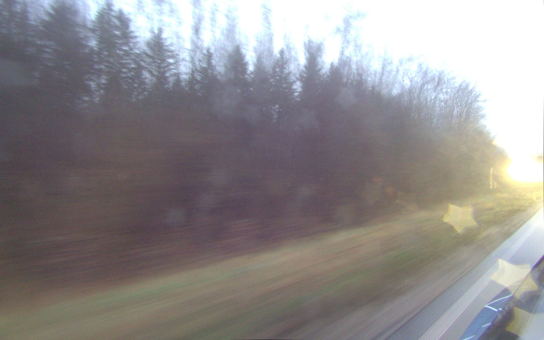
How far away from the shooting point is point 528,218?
855 cm

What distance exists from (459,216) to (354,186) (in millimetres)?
4058

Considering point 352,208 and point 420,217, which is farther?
point 352,208

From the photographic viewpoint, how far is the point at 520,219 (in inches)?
334

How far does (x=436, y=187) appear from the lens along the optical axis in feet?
56.0

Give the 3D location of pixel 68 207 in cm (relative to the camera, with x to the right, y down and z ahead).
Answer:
(-389, 76, 547)

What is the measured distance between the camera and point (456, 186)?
794 inches

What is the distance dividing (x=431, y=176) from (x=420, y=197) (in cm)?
156

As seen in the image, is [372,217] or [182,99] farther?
[372,217]

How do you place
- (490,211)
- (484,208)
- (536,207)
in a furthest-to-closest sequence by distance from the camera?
(536,207)
(484,208)
(490,211)

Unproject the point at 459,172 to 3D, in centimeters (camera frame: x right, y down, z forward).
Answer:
(1268, 35, 1861)

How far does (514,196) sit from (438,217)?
9749 millimetres

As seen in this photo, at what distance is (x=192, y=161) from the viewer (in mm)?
8051

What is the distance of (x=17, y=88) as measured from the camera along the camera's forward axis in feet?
18.1

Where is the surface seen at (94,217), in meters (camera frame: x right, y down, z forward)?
(-3.20, 0.90, 5.18)

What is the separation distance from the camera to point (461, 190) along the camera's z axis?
61.7ft

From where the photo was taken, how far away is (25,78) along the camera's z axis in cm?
615

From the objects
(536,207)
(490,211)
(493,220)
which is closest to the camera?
(493,220)

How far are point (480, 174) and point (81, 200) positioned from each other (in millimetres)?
26362

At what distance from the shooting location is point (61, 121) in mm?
6545

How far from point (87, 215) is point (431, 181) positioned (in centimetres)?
1736

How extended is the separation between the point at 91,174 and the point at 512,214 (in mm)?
12166

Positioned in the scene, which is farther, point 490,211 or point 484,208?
point 484,208
